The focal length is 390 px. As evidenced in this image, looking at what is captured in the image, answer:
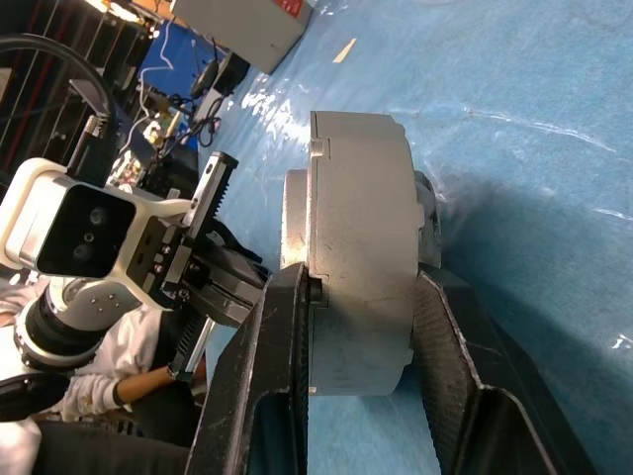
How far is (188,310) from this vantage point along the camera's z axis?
21.4cm

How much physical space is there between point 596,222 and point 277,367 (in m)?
0.096

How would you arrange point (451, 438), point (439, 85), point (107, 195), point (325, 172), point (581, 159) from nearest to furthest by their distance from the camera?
point (451, 438) → point (325, 172) → point (581, 159) → point (107, 195) → point (439, 85)

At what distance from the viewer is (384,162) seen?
9.5 centimetres

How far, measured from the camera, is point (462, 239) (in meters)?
0.141

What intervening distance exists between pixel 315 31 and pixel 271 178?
0.774ft

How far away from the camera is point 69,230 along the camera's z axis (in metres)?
0.165

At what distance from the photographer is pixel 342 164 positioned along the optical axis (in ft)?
0.310

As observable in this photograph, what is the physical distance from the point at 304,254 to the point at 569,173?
0.086 m

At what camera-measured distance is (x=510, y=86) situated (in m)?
0.155

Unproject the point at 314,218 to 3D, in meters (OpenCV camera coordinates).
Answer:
(0.001, -0.005, 0.089)

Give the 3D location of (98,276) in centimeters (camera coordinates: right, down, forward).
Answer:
(-10.1, 1.8, 18.3)

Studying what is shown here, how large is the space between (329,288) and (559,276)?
0.067 meters

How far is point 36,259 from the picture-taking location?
6.22 inches

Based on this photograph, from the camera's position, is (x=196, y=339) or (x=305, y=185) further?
(x=196, y=339)

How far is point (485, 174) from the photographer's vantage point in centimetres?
14.6

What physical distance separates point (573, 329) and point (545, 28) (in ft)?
0.406

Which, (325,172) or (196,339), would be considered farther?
(196,339)

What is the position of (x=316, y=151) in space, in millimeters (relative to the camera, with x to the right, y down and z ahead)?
(1, -22, 97)

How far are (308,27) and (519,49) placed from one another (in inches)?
16.99

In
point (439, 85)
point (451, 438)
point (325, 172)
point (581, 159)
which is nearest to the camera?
point (451, 438)

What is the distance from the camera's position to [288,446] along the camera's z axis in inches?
2.53
